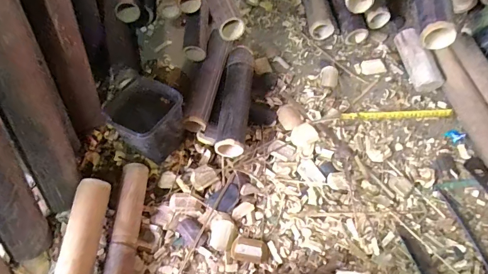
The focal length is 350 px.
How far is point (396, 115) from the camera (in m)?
0.775
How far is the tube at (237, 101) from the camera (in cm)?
75.2
